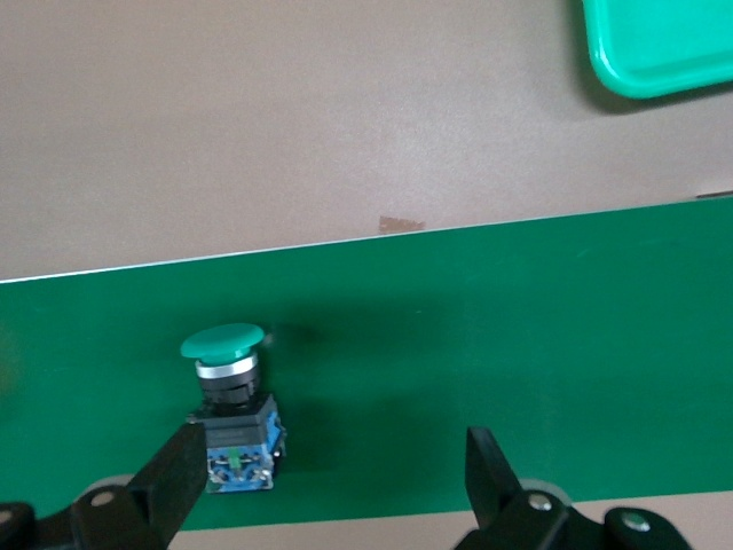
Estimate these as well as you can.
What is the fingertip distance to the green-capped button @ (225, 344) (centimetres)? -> About 7.8 cm.
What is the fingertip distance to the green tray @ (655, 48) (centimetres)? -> About 29.2 cm.
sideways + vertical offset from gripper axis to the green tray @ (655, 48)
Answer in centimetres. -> Right 18.7 cm, up 18.6 cm.
